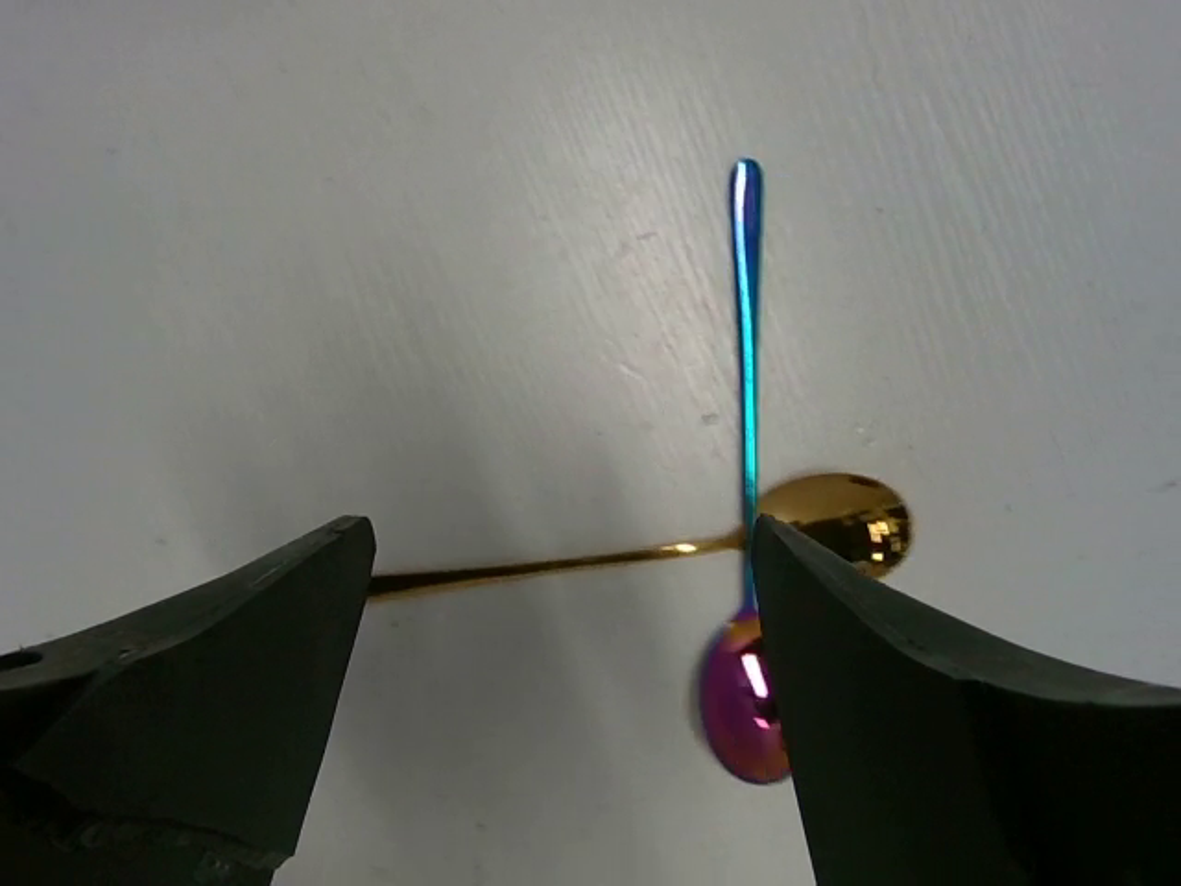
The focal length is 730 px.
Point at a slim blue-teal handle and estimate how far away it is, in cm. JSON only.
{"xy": [748, 176], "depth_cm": 24.1}
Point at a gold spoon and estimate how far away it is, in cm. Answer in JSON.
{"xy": [855, 515], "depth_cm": 23.4}
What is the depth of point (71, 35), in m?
0.23
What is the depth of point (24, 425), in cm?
24.3
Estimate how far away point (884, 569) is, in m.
0.24
